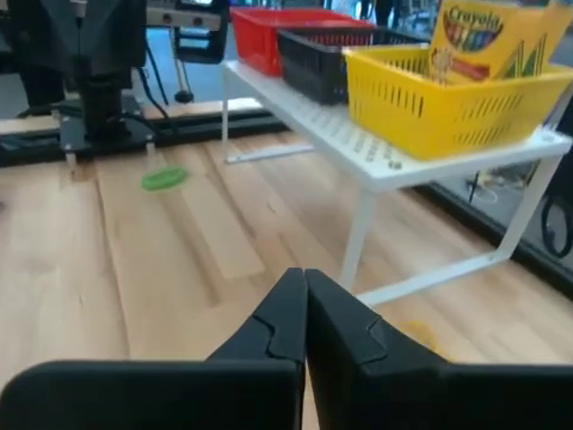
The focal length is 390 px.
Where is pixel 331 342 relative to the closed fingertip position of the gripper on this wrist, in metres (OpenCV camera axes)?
(0.002, 0.004, -0.038)

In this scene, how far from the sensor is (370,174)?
26.1cm

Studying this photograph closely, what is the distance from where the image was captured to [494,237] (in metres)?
0.44

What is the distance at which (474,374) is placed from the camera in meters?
0.04

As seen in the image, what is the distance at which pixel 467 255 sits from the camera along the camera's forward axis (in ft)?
1.39

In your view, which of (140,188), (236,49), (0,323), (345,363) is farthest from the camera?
(236,49)

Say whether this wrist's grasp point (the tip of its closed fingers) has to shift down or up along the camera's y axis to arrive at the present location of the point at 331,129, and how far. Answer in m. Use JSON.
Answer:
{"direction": "up", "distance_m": 0.090}

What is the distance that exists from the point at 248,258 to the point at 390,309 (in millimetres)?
143

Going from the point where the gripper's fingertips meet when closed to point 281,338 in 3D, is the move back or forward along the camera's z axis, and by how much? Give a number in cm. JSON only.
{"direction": "back", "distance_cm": 4.4}

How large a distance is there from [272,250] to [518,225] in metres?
0.25

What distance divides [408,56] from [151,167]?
0.36 m

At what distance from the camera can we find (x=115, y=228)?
1.347ft

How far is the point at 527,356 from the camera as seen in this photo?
1.040 feet

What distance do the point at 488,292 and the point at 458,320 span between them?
0.191 feet

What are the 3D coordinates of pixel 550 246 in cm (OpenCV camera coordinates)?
(125.9, 15.1, 187.1)

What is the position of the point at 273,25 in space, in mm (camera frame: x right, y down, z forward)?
(-14, -199, 406)

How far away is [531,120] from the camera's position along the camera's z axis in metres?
0.31

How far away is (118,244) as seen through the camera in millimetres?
391

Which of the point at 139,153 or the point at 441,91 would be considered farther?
the point at 139,153

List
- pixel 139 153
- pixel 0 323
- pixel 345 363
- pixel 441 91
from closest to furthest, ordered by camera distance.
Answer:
pixel 345 363, pixel 441 91, pixel 0 323, pixel 139 153

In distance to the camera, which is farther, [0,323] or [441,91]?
[0,323]

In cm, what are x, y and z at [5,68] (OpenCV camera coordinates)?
(-61.8, -32.1, 81.9)

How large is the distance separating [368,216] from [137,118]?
43.2 cm

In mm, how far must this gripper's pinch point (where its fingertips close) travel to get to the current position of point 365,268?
293

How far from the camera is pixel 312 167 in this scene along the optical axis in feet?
1.86

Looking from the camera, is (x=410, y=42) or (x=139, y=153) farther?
(x=139, y=153)

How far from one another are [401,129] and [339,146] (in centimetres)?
4.6
